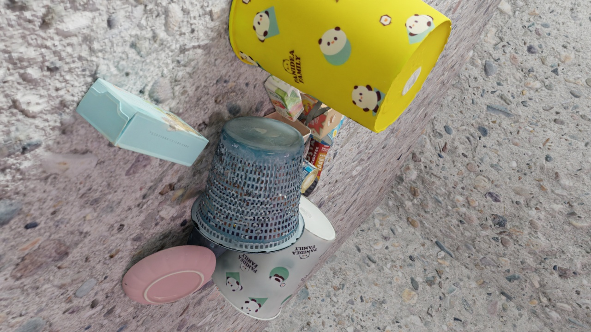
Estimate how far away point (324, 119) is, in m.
0.93
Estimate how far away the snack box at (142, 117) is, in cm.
55.8
